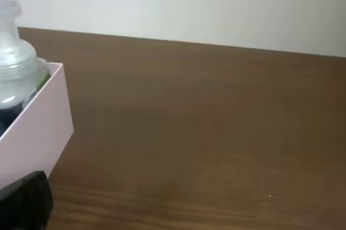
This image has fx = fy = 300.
> How far does the hand need to go straight ahead to be even with the pump bottle at x=3, y=70 (cm)?
15 centimeters
> To center the gripper on the pump bottle at x=3, y=70, go left or right?
Left
